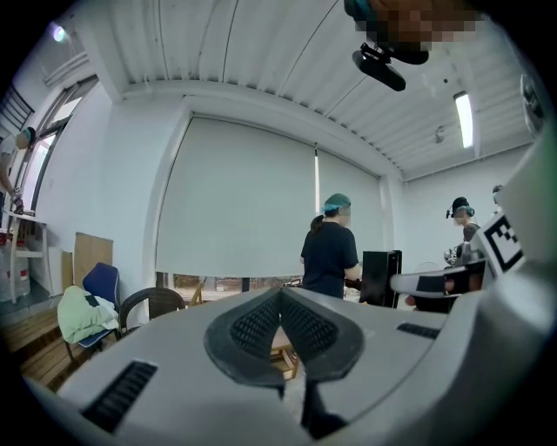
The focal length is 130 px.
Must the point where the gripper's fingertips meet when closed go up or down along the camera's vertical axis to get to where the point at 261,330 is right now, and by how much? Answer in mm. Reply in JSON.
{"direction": "down", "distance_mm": 21}

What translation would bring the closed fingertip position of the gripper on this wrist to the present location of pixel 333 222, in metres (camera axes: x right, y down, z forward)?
(0.375, -0.057, 0.749)

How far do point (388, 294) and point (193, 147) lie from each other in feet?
9.721

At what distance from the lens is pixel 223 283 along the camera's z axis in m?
1.445

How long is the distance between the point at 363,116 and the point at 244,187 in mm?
2075

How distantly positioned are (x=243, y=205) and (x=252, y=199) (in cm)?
12.5

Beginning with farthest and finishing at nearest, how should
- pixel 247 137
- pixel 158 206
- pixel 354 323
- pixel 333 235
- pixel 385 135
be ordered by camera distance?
pixel 385 135
pixel 247 137
pixel 158 206
pixel 333 235
pixel 354 323

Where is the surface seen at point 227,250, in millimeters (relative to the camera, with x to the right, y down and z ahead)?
(-496, 271, 1236)

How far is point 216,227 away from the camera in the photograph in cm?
122.0

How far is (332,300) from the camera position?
0.247ft

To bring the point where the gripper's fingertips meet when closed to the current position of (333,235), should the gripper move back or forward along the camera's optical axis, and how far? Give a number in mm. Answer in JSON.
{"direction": "forward", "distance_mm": 682}

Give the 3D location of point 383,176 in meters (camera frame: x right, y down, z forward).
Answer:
(2.389, -1.059, 2.416)

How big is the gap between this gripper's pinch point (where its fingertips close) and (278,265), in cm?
136.3

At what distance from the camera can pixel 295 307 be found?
0.273ft

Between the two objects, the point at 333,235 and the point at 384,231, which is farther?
the point at 384,231

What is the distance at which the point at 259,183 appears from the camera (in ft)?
4.700

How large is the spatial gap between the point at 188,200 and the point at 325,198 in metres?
1.673

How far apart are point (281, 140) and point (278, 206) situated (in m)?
0.935

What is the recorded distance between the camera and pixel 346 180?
2007 millimetres

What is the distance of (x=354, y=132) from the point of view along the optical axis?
1.812m

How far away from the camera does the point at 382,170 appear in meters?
2.340

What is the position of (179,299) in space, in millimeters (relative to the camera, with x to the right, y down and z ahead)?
(-757, 589, 790)

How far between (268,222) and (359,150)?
2.073m

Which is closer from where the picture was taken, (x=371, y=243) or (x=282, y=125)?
(x=282, y=125)

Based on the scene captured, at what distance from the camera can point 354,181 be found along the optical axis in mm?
2094

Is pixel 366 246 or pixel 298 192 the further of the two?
pixel 366 246

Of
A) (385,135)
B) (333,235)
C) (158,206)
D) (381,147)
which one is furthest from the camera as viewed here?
(381,147)
